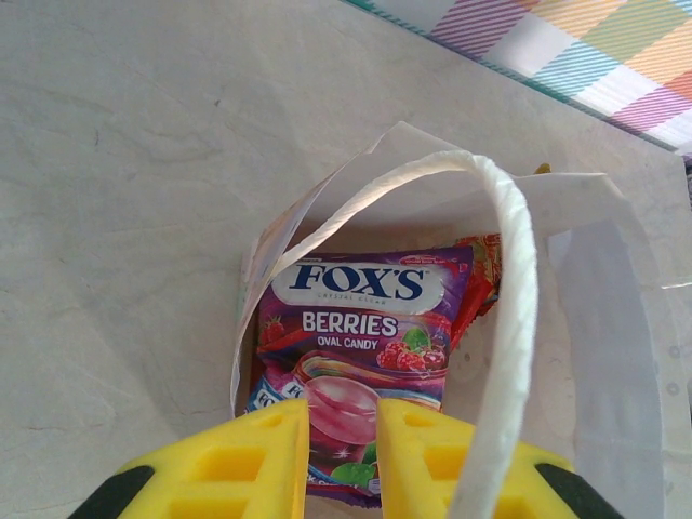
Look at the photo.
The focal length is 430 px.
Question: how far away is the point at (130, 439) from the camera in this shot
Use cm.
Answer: 32.2 cm

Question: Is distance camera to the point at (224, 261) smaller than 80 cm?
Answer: Yep

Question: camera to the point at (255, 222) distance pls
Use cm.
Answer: 40.3 cm

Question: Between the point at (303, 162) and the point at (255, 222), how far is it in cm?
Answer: 8.5 cm

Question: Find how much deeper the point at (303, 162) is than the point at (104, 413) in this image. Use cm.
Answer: 11.9 cm

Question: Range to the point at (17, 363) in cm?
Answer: 30.4 cm

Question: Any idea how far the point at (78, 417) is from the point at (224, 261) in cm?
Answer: 16.3 cm

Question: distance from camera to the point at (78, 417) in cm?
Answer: 31.2 cm

